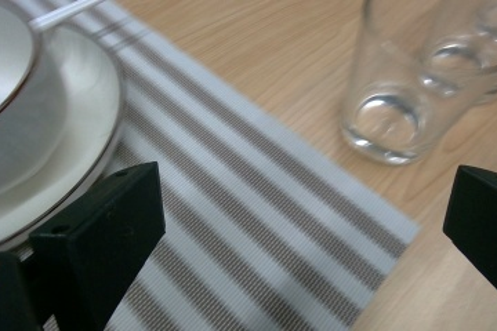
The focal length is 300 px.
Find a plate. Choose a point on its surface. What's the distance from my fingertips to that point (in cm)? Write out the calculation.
Where the fingertips would meet: pixel (301, 185), depth ≈ 11.4 cm
Plate: pixel (18, 210), depth ≈ 16.3 cm
Ahead = object depth - fingertip depth = 16.3 - 11.4 = 4.9 cm
Right of the fingertips ≈ -15.1 cm
Down from the fingertips ≈ 1.7 cm
Distance = √(ahead² + right² + down²) = √(4.9² + (-15.1)² + 1.7²) = 16.0 cm
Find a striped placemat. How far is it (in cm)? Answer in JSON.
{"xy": [285, 242], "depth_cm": 17.1}
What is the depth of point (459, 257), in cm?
16.8
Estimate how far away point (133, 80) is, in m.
0.232
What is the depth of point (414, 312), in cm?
15.4
